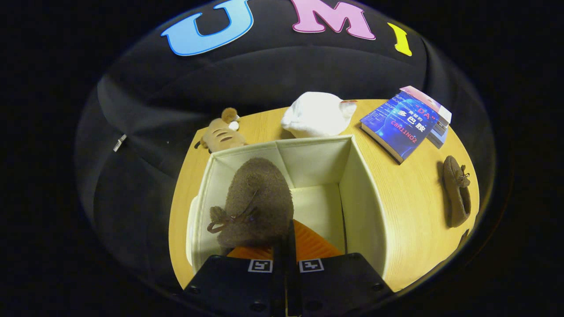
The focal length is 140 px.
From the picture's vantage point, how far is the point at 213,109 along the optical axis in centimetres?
52.1

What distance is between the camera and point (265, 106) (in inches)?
21.50

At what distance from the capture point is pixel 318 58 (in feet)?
1.212

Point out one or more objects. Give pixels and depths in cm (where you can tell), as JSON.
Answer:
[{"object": "brown fuzzy shoe", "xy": [257, 202]}, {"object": "striped plush toy", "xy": [220, 134], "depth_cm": 40.3}, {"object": "open storage box", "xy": [361, 185]}, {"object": "blue book", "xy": [398, 125], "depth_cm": 29.2}, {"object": "wooden counter", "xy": [410, 220]}]

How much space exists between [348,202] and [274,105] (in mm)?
504

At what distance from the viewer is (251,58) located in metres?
0.351

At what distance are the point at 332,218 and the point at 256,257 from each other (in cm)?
20.3

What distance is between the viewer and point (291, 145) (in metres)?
0.179

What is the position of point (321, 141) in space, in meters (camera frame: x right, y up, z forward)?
(0.044, 0.033, 0.170)

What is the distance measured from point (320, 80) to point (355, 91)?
0.178 meters

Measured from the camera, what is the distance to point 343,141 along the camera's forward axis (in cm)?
16.8

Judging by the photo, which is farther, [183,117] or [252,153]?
[183,117]

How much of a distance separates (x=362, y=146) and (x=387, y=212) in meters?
0.205

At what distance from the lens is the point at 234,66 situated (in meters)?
0.367

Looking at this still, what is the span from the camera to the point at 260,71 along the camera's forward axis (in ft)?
1.319

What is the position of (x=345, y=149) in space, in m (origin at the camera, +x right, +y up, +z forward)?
(0.080, 0.023, 0.180)

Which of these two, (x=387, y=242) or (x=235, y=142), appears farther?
(x=235, y=142)

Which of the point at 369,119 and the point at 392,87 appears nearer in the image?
the point at 369,119
